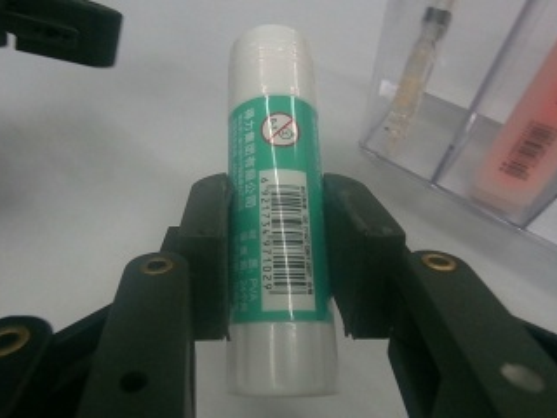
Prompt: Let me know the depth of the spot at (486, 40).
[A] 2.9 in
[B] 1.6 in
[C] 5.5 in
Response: C

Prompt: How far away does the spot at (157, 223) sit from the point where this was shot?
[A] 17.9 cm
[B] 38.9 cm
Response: A

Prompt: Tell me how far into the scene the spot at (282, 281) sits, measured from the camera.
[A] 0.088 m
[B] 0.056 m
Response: A

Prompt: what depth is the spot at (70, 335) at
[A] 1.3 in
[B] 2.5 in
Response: B

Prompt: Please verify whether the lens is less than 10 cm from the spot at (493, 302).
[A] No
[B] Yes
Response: B

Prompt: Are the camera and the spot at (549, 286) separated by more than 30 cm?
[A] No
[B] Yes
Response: A

